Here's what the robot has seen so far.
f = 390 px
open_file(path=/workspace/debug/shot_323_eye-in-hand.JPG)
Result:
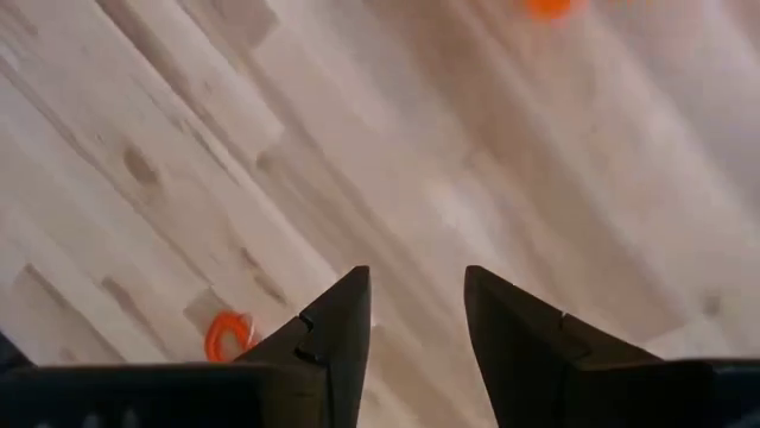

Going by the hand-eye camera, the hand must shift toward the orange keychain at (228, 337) down.
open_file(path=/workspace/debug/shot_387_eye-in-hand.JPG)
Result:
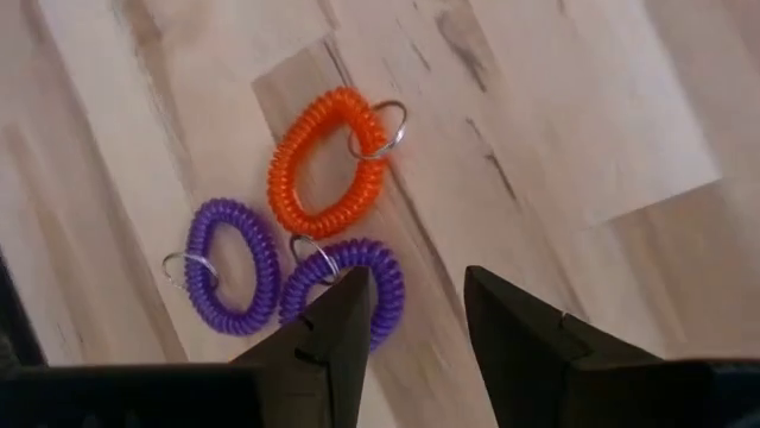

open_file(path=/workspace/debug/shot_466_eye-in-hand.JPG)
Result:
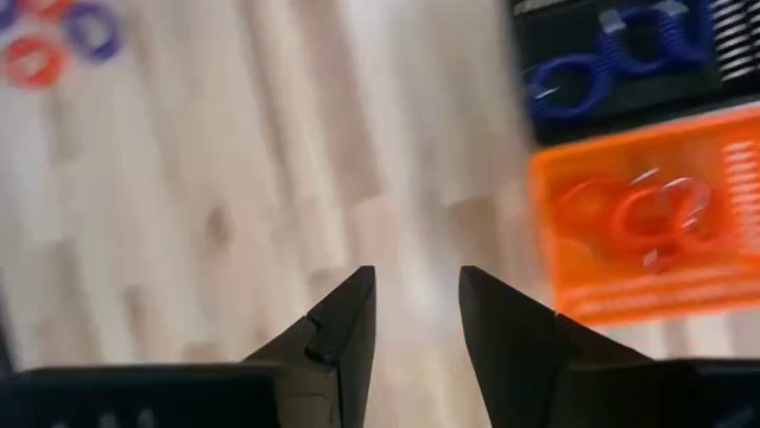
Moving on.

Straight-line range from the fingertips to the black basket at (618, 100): 24.7 cm.
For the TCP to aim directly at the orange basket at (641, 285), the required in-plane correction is 16.9 cm to the right and 8.5 cm down.
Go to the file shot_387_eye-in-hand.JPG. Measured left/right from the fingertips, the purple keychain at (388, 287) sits 1.0 cm to the left.
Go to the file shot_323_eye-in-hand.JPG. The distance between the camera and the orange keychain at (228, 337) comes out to 31.4 cm.
